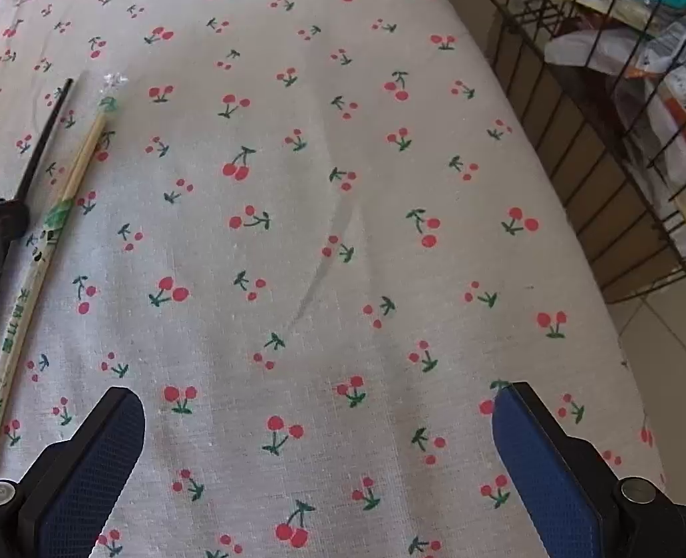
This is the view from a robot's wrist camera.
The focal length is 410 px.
Is the spot at <289, 372> less than 3.8 inches from the camera? Yes or no?
Answer: No
What's the range from the camera to the spot at <476, 242>, in inches? Answer in a sentence.
Answer: I'd say 7.9 inches.
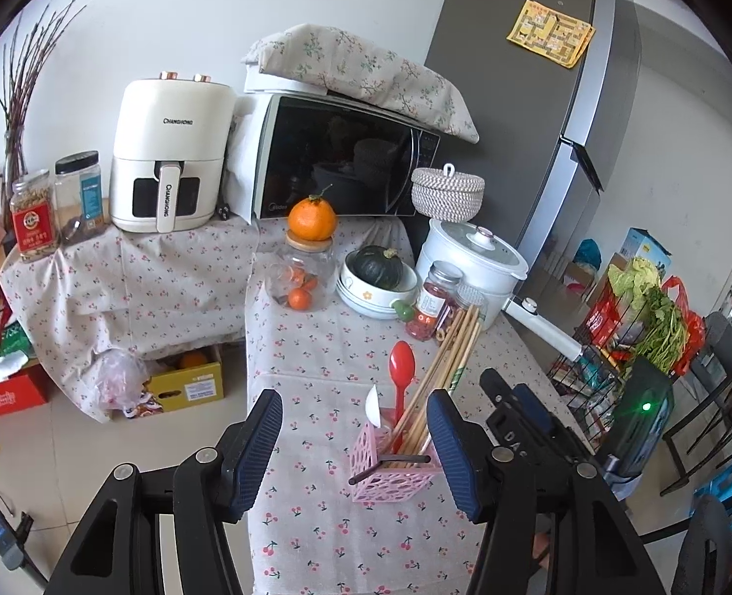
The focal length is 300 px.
Is the spot at <297, 409> less than 19 inches from the camera? Yes or no?
Answer: Yes
What's the range from the camera to the spot at <146, 277>, in inches? Answer in a sentence.
Answer: I'd say 18.3 inches.
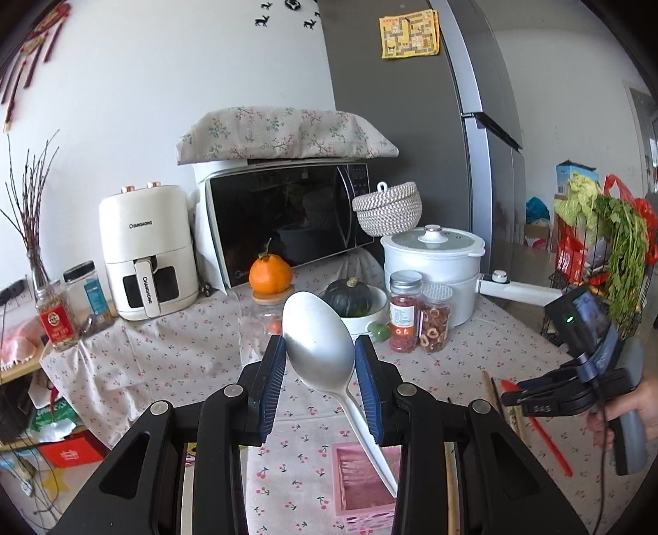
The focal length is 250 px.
Is the spot at <444, 187> less than 16 inches from the camera? Yes or no?
Answer: No
What's the range from the camera to the spot at <361, 90>, in inches? Answer in a sentence.
Answer: I'd say 30.8 inches.
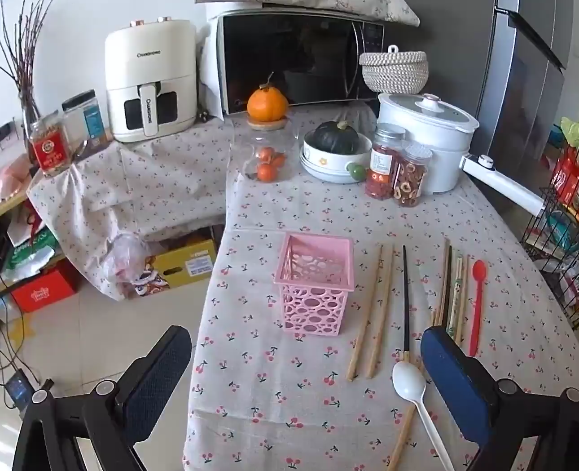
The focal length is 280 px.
Is the spot at <519, 116> less than 20 inches from the camera? Yes or no?
Answer: No
What's the range from the camera to the spot at <375, 466>, in inches? Answer in a sentence.
Answer: I'd say 7.6 inches.
